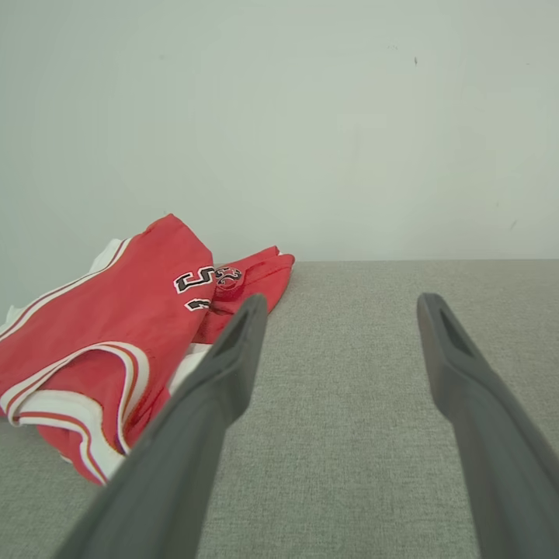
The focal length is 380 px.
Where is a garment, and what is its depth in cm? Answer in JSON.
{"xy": [76, 369], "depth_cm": 24.9}
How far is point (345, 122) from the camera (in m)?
0.575
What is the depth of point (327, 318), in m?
0.361
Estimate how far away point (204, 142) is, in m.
0.593
